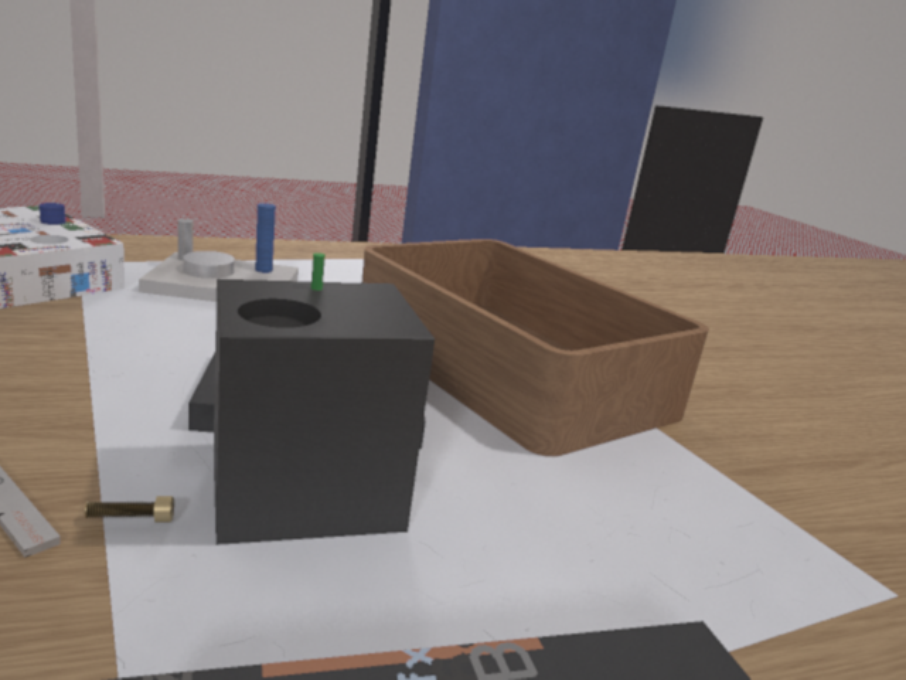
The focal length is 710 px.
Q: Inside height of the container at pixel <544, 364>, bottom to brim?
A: about 47 mm
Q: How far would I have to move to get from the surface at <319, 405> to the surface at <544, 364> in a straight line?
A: about 123 mm
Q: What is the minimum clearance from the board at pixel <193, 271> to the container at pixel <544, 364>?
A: about 55 mm
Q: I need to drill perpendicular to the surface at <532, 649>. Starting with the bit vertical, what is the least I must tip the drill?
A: about 0 degrees
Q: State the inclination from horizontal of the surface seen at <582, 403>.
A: about 90 degrees
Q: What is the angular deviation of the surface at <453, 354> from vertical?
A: about 0 degrees
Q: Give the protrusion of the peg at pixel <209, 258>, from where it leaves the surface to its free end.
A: about 9 mm
